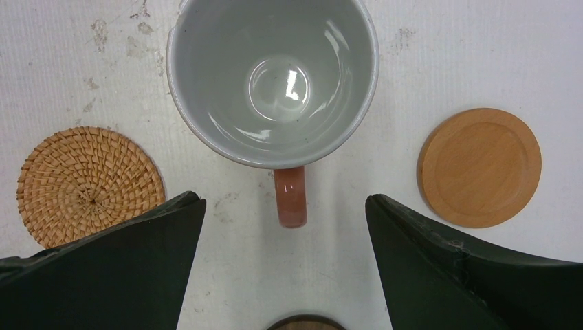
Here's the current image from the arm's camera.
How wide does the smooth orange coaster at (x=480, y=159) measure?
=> approx. 3.6 inches
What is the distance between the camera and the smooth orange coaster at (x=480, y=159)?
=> approx. 8.6 inches
